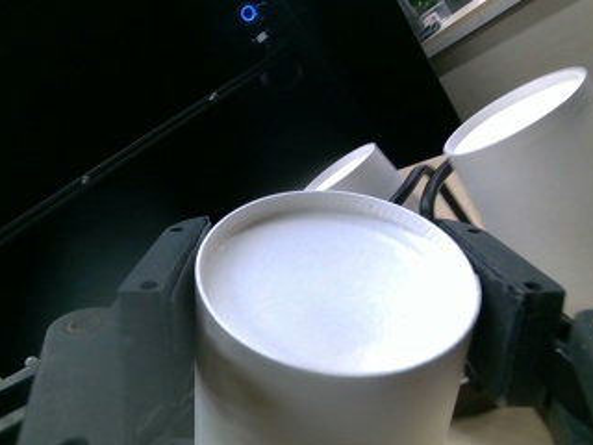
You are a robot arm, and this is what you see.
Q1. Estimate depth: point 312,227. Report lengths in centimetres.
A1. 9.6 centimetres

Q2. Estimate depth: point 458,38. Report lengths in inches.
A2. 59.3 inches

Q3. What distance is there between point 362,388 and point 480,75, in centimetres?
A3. 173.2 centimetres

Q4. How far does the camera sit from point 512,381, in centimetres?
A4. 7.4 centimetres

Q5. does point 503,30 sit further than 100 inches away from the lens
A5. no

